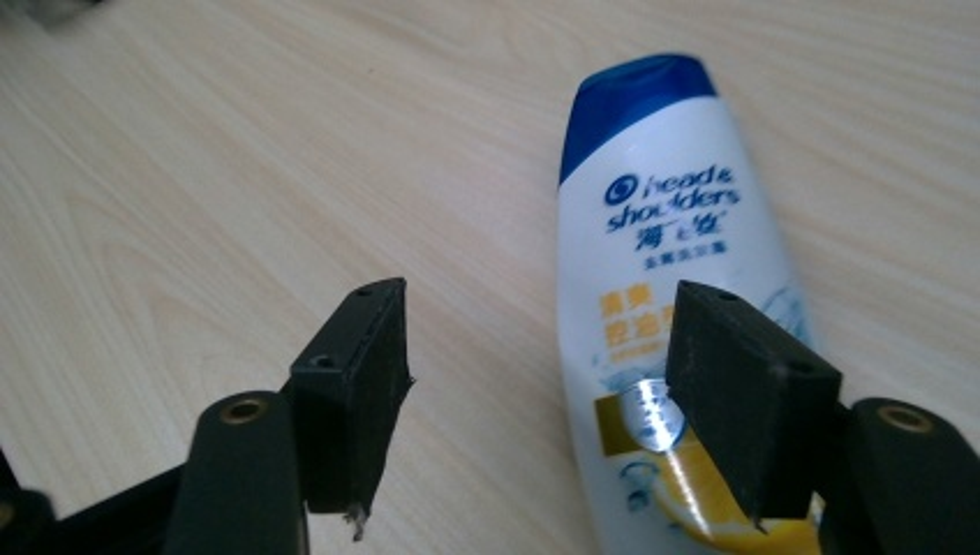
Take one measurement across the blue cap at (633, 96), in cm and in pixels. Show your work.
Actual size ≈ 4.4 cm
Edge pixels: (568, 134), (696, 60)
Size in pixels = √((696 − 568)² + (134 − 60)²) = 148 px
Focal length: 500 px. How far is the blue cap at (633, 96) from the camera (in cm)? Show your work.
Distance = focal length × actual size ÷ size in pixels = 500 × 4.4 ÷ 148 = 14.9 cm
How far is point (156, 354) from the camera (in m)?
0.182
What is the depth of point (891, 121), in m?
0.162
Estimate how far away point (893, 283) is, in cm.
14.1
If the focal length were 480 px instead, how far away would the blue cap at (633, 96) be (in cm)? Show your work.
Distance = focal length × actual size ÷ size in pixels = 480 × 4.4 ÷ 148 = 14.3 cm
